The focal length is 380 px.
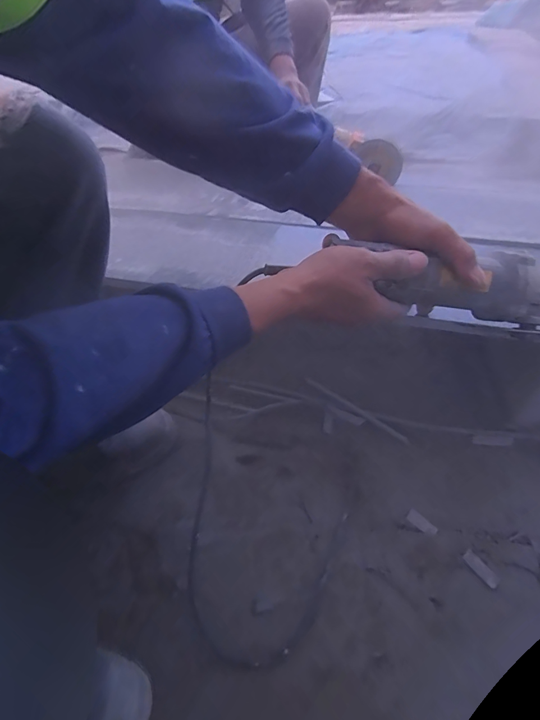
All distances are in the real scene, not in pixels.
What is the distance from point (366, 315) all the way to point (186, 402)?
15.68 inches

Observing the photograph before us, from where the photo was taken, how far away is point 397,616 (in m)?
0.449

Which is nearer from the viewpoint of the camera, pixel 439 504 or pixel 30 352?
pixel 30 352

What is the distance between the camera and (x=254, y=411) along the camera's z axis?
0.646m

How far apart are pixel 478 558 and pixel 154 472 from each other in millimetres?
457

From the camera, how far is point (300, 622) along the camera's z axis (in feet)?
1.472

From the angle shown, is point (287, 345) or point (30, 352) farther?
point (287, 345)

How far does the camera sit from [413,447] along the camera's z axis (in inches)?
23.54

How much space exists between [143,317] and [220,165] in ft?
0.499

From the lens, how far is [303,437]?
2.036ft

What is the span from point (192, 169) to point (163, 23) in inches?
3.85

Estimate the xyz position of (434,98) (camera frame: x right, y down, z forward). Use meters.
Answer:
(0.706, -1.123, 1.630)

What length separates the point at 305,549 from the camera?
20.01 inches

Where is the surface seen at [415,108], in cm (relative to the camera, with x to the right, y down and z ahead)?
(63.9, -110.1, 166.3)

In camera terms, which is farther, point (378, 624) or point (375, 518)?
point (375, 518)

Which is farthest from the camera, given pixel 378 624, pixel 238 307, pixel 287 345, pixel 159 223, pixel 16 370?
pixel 287 345

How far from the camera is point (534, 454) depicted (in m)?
0.572

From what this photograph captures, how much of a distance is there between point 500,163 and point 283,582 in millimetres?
1555

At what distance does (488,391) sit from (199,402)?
1.666 feet

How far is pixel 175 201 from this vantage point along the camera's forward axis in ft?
2.432

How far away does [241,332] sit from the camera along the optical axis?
1.045 feet

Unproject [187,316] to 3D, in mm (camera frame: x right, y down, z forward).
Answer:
(-64, -34, 295)

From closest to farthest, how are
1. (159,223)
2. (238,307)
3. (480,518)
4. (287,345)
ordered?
(238,307) < (480,518) < (159,223) < (287,345)
